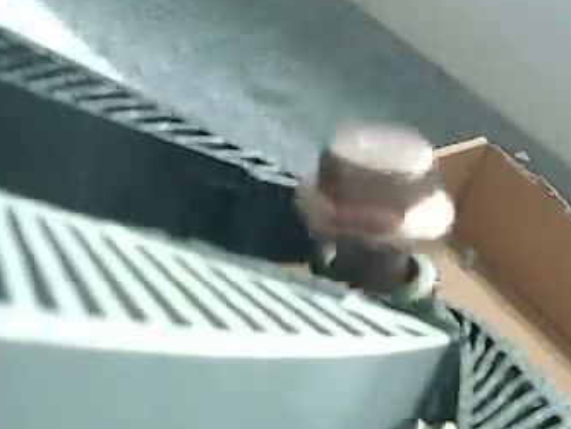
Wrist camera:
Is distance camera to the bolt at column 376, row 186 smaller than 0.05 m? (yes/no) No.
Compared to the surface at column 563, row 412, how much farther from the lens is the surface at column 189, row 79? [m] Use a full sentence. The difference in camera distance, the surface at column 189, row 79 minus the surface at column 563, row 412, is 0.309 m.
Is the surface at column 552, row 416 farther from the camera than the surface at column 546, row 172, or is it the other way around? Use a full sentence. For the surface at column 552, row 416 versus the surface at column 546, row 172, the deeper object is the surface at column 546, row 172.
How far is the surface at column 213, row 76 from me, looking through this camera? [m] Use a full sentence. The surface at column 213, row 76 is at a depth of 0.413 m.
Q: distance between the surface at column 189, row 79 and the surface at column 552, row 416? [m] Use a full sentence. The distance separating the surface at column 189, row 79 and the surface at column 552, row 416 is roughly 0.333 m.
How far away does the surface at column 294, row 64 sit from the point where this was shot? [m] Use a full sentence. In this image, the depth of the surface at column 294, row 64 is roughly 0.453 m.
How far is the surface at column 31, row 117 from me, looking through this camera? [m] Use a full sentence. From the viewpoint of this photo, the surface at column 31, row 117 is 0.103 m away.
